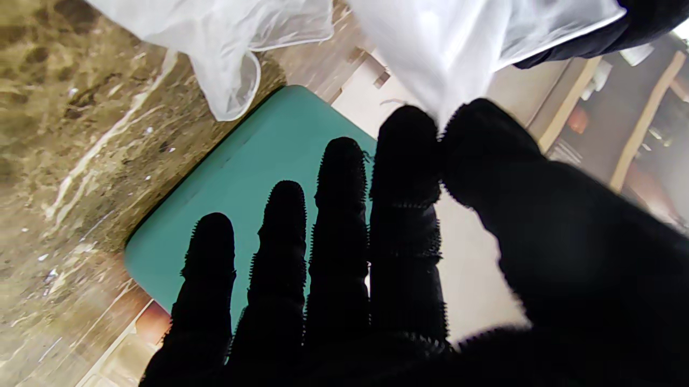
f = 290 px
1. What's the distance from my viewpoint to point 16,323 in centimetres? Tell me briefly.
Somewhere near 17.0 centimeters.
2. How far away does point 456,310 sit from the point where this was shot in centimetres? Tell me briefly.
Looks like 64.0 centimeters.
3. Where along the depth axis is point 515,91, counting from the camera in centimetres? Answer in a sentence.
The depth is 69.6 centimeters.
4. How far is it from point 515,91 over to point 16,323 in centimetres? Answer in a sentence.
The distance is about 87.4 centimeters.
5. Estimate depth: point 174,25. I need it in centimetres. Tell me briefly.
Looks like 10.7 centimeters.
6. What depth would a depth sensor at the camera report for point 66,20 in centimetres? Tell me briefly.
Close to 8.6 centimeters.
7. Need depth of point 159,137 from the camera. I need it in centimetres. Answer in a sentence.
Its depth is about 16.8 centimeters.
8. What depth does the camera see point 103,362 at in centimetres? Tell me briefly.
49.9 centimeters from the camera.
